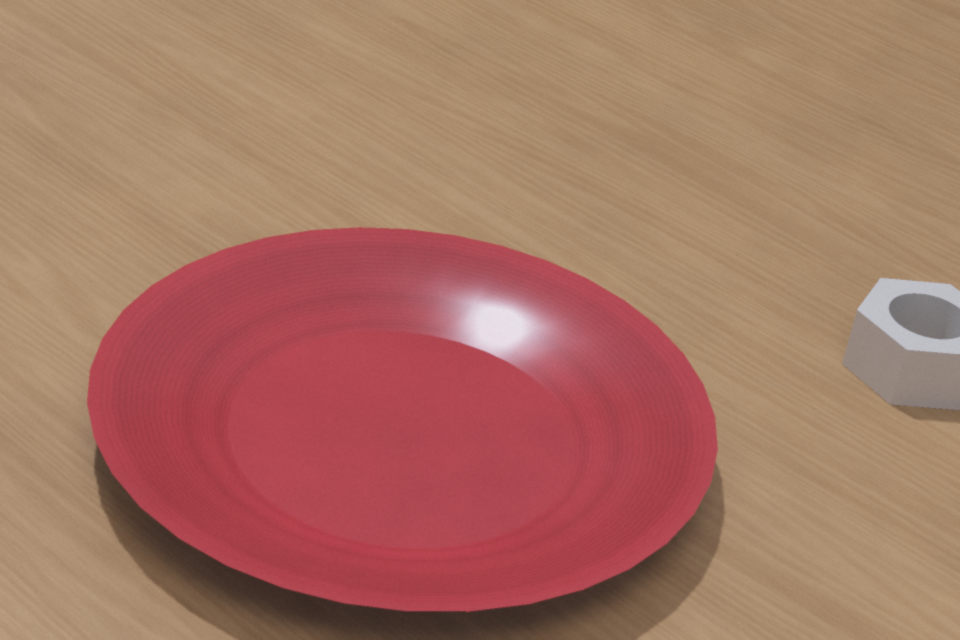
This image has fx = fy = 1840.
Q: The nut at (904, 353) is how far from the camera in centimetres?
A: 54.0 centimeters
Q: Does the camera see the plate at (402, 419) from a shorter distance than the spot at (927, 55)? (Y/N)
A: Y
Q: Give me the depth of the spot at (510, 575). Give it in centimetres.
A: 44.8 centimeters
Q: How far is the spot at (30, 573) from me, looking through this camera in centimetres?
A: 44.9 centimeters
